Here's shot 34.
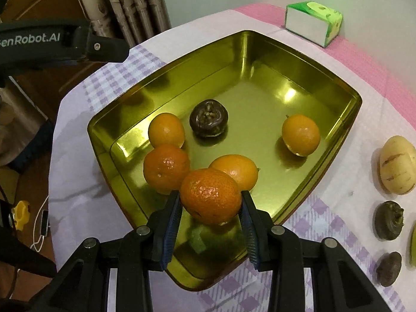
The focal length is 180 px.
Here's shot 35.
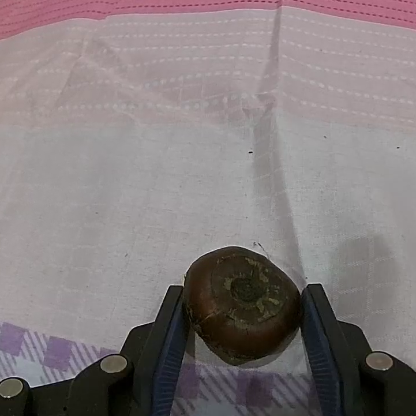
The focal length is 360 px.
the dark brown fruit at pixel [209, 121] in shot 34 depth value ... 16.3 cm.
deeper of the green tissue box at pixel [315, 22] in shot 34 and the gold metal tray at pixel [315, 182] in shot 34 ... The green tissue box.
